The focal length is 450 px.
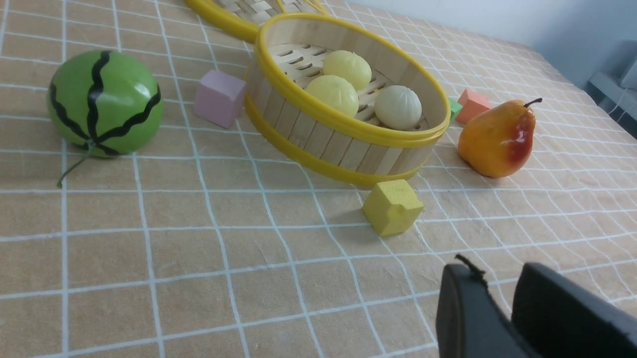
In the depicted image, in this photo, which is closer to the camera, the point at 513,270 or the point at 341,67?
the point at 513,270

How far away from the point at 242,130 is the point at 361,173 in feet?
0.400

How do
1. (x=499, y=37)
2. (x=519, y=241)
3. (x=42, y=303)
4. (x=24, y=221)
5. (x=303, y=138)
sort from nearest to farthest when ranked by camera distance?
1. (x=42, y=303)
2. (x=24, y=221)
3. (x=303, y=138)
4. (x=519, y=241)
5. (x=499, y=37)

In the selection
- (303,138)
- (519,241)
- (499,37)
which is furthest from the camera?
(499,37)

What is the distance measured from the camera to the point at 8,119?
0.334 meters

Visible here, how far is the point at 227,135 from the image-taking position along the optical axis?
42.0cm

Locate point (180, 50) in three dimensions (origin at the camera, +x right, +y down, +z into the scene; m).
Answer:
(-0.153, -0.145, 0.490)

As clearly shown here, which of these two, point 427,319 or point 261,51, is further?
point 261,51

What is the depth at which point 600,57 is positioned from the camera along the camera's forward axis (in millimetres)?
1196

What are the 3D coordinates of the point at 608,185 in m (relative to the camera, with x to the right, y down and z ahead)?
(0.423, 0.001, 0.665)

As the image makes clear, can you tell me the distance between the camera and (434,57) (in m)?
0.775

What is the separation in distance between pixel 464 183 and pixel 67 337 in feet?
1.368

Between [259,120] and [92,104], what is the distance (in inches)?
6.58

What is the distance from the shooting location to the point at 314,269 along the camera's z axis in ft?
1.128

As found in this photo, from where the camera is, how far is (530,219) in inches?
20.34

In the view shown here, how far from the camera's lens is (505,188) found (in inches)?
21.46

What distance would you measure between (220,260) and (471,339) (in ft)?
0.831

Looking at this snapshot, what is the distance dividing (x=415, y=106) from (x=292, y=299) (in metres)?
0.258

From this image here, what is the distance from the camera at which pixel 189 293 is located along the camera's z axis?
0.292 m

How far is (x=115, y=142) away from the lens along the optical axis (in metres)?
0.315

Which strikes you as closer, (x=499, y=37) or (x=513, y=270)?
(x=513, y=270)

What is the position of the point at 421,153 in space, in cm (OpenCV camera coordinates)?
(10.0, -3.1, 44.7)

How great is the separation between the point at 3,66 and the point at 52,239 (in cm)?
18.6
